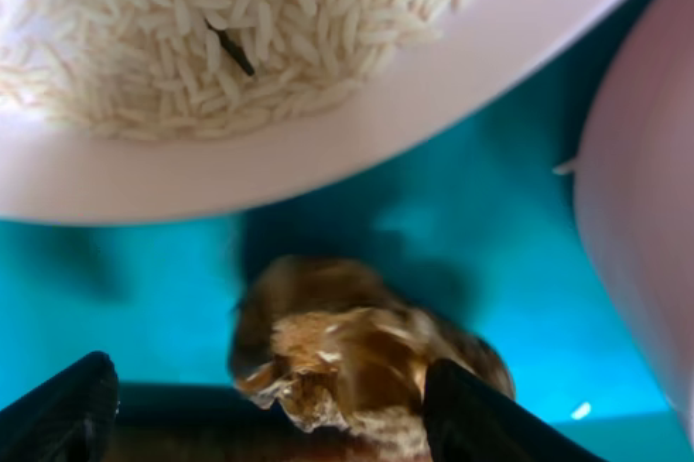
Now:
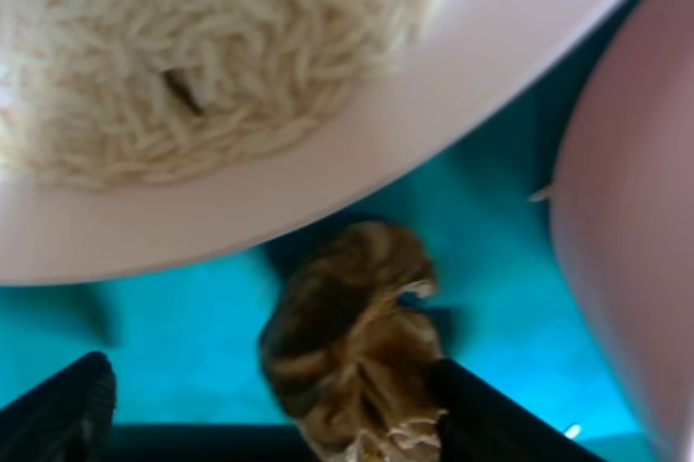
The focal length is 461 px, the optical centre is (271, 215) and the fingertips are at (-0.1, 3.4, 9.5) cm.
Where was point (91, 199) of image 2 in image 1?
[143, 152]
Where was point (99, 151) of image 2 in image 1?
[154, 107]
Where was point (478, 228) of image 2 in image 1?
[500, 195]
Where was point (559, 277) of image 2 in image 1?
[580, 249]
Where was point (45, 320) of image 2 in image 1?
[67, 272]
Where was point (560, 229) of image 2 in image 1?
[583, 203]
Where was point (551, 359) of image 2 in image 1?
[569, 331]
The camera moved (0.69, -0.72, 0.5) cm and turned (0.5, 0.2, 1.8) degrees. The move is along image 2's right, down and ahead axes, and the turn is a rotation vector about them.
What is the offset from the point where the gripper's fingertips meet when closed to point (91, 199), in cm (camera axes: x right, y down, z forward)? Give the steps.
Match in image 1: (143, 152)
Lens distortion: small
With the camera's turn undone = (143, 152) rotated by (-0.5, -0.2, -1.8) degrees = (140, 160)
Shift in x = 140 - 91 = 49 px
Pixels from centre = 140 - 271 = -131 px
Depth = (focal length × move right - pixels from centre × move ahead) / shift = (461 × 0.69 - (-131) × 0.5) / 49 = (318.09 - (-65.5)) / 49 = 383.59 / 49 = 7.8 cm
Right of the camera = (x - centre x) × depth / focal length = (91 - 271) × 7.8 / 461 = -3.0 cm
Down from the camera = (y - centre y) × depth / focal length = (199 - 215) × 7.8 / 461 = -0.3 cm
From the fingertips = (right, down, depth) - fingertips = (-3.0, -0.3, 7.8) - (-0.1, 3.4, 9.5) = (-2.9, -3.7, -1.7) cm
Would the fingertips close on that exact spot? no
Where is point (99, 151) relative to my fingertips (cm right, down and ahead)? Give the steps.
Match in image 1: (154, 107)
Lens distortion: small
With the camera's turn undone = (154, 107) rotated by (-0.5, -0.2, -1.8) degrees = (149, 115)
Shift in x = 149 - 99 = 50 px
Pixels from centre = 149 - 271 = -122 px
Depth = (focal length × move right - pixels from centre × move ahead) / shift = (461 × 0.69 - (-122) × 0.5) / 50 = (318.09 - (-61)) / 50 = 379.09 / 50 = 7.6 cm
Right of the camera = (x - centre x) × depth / focal length = (99 - 271) × 7.6 / 461 = -2.8 cm
Down from the camera = (y - centre y) × depth / focal length = (151 - 215) × 7.6 / 461 = -1.1 cm
From the fingertips = (right, down, depth) - fingertips = (-2.8, -1.1, 7.6) - (-0.1, 3.4, 9.5) = (-2.7, -4.5, -1.9) cm
Would the fingertips close on that exact spot? no
